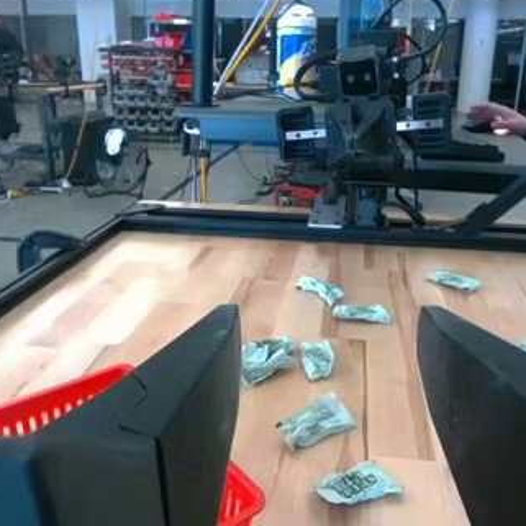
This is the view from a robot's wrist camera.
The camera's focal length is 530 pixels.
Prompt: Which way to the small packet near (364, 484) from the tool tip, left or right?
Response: right

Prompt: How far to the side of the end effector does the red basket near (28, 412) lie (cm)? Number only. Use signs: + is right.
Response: -16.0

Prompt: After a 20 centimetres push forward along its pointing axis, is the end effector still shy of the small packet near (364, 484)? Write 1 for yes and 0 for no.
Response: 0

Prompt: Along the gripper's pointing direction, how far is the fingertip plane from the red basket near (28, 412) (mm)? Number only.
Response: 159

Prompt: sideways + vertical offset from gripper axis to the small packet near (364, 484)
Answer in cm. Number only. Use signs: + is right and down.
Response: [3.9, 19.8]

